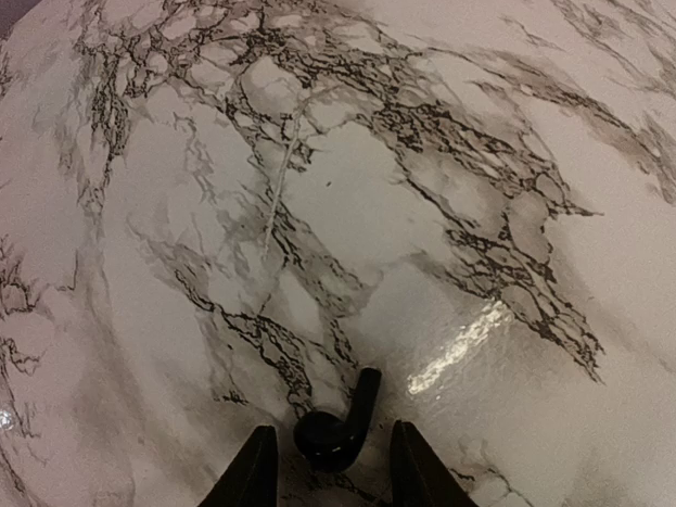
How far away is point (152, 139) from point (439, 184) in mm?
121

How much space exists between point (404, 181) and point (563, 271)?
62 mm

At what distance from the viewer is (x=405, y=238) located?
0.12 m

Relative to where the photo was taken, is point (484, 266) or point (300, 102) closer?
point (484, 266)

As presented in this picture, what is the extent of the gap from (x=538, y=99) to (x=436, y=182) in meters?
0.07

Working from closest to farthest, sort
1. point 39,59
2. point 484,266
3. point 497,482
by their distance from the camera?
1. point 497,482
2. point 484,266
3. point 39,59

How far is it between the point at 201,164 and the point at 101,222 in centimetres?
5.0

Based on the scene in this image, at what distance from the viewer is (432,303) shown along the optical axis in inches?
4.29

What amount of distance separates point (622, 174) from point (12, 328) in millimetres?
267

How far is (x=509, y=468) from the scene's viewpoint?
0.09 meters

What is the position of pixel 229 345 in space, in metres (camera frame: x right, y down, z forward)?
(-0.034, 0.029, 0.111)

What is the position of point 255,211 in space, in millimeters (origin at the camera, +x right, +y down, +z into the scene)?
(-28, -15, 126)

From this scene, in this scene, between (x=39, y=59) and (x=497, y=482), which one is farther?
(x=39, y=59)

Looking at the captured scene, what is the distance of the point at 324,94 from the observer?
0.464 feet

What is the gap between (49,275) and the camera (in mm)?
128

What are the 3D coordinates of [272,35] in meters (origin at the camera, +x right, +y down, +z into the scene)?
(-0.031, -0.107, 0.160)

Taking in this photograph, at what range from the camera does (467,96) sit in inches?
5.30

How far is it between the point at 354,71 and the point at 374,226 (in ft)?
0.24

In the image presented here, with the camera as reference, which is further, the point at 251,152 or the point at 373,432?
the point at 251,152

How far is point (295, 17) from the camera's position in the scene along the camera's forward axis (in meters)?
0.16

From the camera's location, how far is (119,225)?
132 mm

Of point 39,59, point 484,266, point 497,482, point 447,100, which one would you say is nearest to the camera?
point 497,482

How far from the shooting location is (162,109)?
151mm
